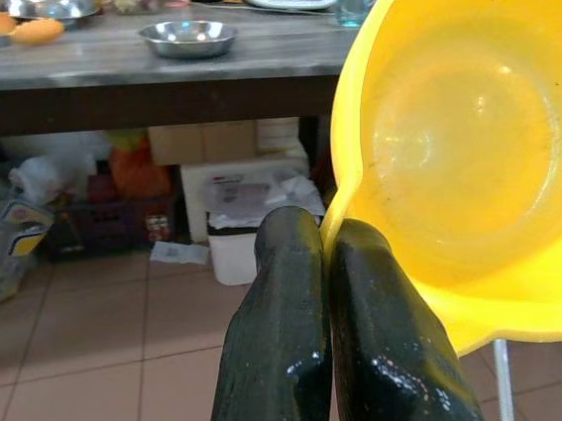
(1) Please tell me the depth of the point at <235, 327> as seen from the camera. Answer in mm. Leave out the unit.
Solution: 65
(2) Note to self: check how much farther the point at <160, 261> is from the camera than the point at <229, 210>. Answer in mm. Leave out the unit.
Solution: 235
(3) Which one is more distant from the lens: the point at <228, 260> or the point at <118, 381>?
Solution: point at <228, 260>
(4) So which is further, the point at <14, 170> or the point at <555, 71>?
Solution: point at <14, 170>
